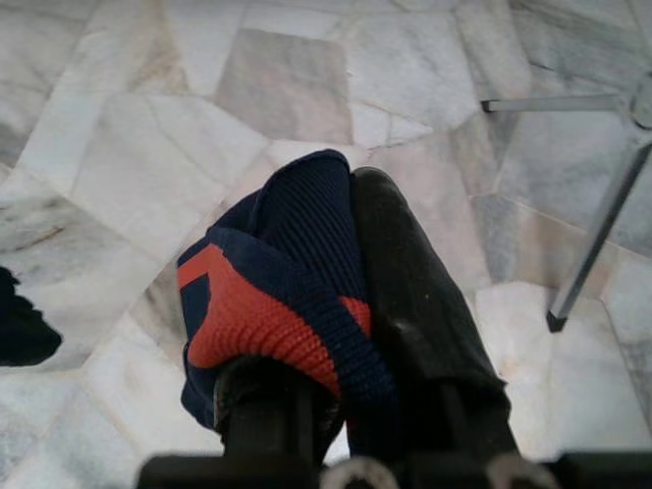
In this picture, how far from the camera is the point at [462, 240] in centimetres? Number only. 76.7
How far off is the point at [110, 50] from whoever took this picture in centimetres? Number only. 86.9
Is the point at [576, 455] in front of the point at [10, 143], as seen from the camera? Yes.
